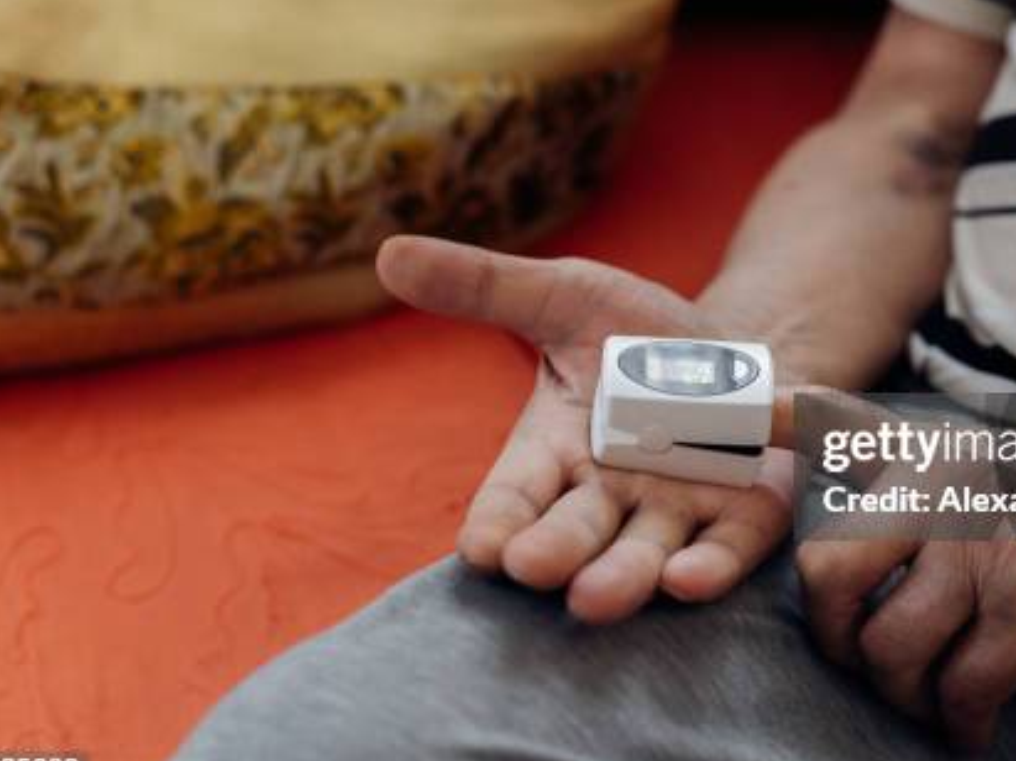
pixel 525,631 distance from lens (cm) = 79.8
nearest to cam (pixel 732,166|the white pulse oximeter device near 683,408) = white pulse oximeter device near 683,408
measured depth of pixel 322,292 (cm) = 100.7
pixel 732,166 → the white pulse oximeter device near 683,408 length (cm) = 33.9
